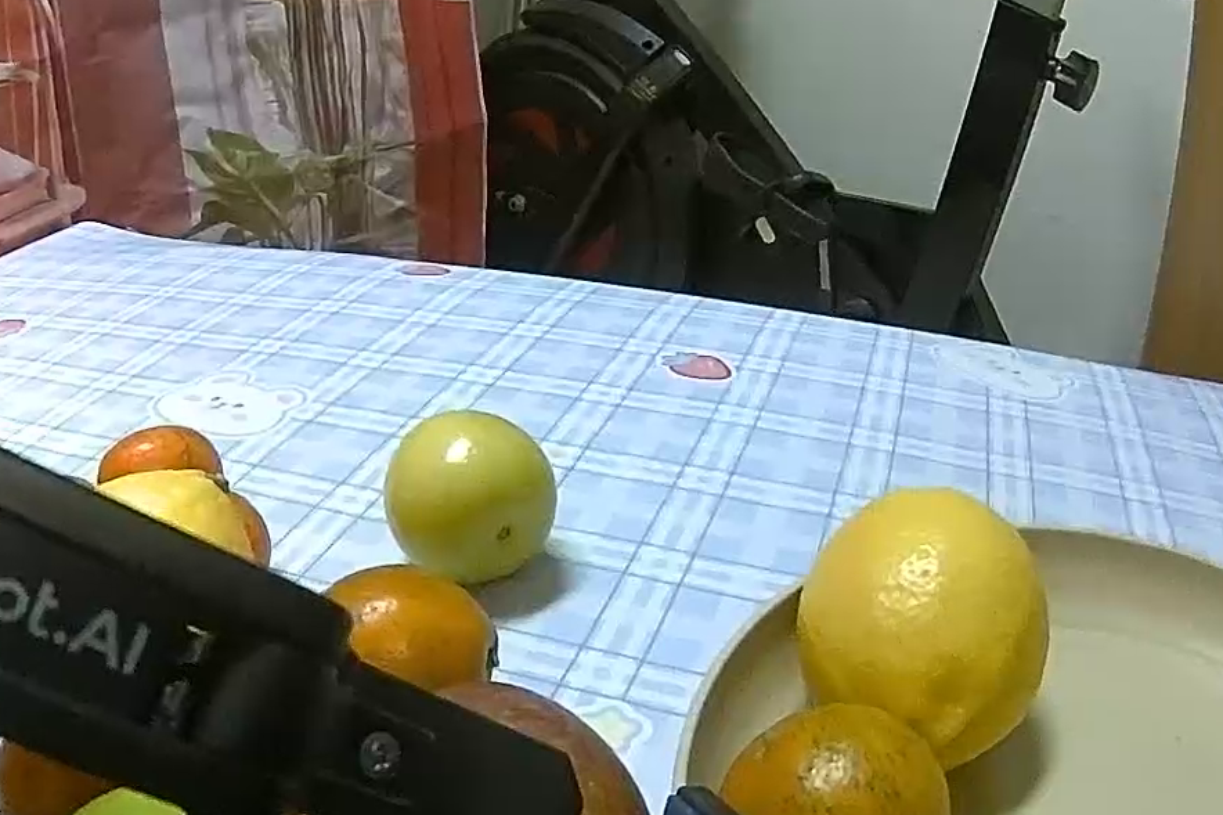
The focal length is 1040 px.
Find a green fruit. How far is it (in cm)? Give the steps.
Position in the image: (469, 490)
Opposite edges: (388, 469), (552, 524)
Apparent span = sqrt((552 - 388)**2 + (524 - 469)**2) = 173 px
True span ~ 4.4 cm
Depth = focal length * true span / apparent span = 1040 * 4.4 / 173 = 26.5 cm
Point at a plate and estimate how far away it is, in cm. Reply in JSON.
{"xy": [1208, 746], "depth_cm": 19.6}
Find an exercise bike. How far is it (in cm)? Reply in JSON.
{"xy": [639, 165], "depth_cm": 109.8}
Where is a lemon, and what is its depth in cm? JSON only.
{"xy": [923, 615], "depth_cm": 18.3}
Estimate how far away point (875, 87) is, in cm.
109.4
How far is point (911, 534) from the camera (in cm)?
19.5
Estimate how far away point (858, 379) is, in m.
0.38
